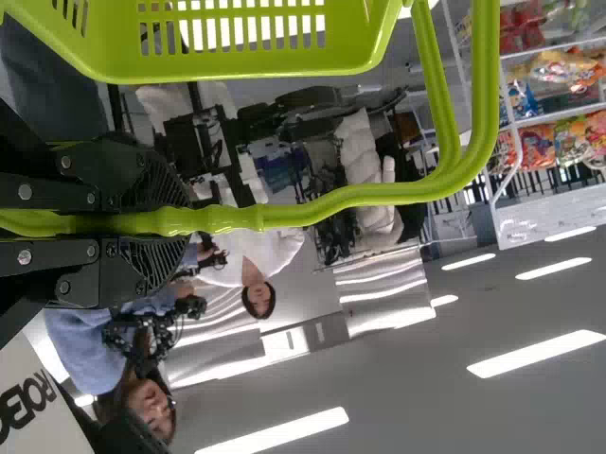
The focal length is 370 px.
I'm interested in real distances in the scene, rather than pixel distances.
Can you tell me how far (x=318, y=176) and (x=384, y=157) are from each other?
640mm

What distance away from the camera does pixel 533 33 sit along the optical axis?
65.33 inches

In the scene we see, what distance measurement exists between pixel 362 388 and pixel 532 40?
298.0 centimetres

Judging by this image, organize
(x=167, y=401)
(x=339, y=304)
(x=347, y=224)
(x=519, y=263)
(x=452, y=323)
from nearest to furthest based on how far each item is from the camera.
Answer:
(x=167, y=401)
(x=347, y=224)
(x=339, y=304)
(x=452, y=323)
(x=519, y=263)

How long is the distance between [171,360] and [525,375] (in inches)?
128.57

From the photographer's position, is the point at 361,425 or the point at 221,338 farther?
the point at 221,338

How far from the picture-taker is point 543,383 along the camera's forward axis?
2.81 m

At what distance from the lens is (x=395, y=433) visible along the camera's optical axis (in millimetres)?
2628

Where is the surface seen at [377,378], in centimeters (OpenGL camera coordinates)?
(71.9, -149.2, -355.0)

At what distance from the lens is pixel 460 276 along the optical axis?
6866mm

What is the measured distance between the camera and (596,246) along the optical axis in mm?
6586

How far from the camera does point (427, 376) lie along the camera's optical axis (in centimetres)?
335.3

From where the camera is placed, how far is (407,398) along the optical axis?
306.5cm

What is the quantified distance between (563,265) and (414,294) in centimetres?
344.4

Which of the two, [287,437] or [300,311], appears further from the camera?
[300,311]

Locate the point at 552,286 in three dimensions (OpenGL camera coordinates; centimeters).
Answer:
(345.4, -86.8, -508.6)

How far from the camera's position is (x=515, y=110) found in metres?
1.69

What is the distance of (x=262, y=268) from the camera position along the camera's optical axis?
230.4cm

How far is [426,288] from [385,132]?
176.9 centimetres

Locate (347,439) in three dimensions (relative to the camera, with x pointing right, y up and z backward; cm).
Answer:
(33.2, -157.2, -268.1)

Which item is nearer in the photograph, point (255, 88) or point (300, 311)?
point (255, 88)

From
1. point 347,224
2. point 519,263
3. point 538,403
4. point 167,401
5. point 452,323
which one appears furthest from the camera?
point 519,263

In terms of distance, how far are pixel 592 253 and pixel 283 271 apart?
18.403 ft
